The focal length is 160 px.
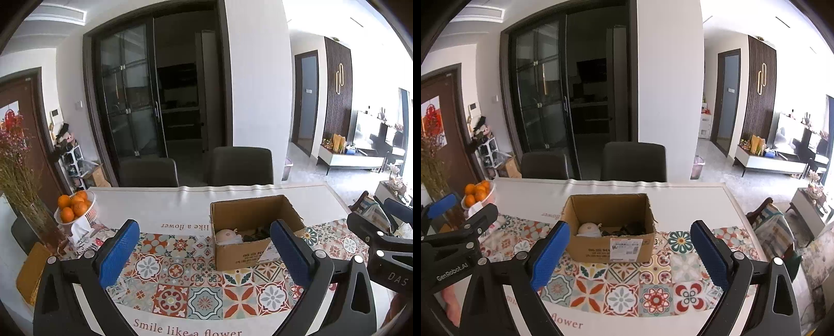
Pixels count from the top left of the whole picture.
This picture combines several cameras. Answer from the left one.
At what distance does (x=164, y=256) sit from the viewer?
0.457 meters

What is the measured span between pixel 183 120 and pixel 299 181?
260.1 centimetres

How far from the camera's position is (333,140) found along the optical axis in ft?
6.445

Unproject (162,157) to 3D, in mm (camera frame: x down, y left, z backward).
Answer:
(-215, 491, -1770)

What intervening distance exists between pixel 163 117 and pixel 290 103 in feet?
8.989

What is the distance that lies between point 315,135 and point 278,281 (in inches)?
113.70

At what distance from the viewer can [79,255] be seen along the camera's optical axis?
14.33 inches

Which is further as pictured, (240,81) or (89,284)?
(240,81)

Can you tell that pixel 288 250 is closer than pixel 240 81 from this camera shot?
Yes

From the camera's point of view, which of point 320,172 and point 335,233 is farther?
point 320,172

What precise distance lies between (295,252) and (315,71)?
3794 mm

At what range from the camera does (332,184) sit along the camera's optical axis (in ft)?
6.063

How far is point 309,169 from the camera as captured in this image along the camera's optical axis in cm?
226.0

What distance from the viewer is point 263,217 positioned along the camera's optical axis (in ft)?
1.612

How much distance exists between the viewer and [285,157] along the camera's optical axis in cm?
158.0

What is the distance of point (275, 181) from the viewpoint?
174.3cm

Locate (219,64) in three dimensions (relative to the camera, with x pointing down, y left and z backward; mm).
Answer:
(-1089, -139, -1266)
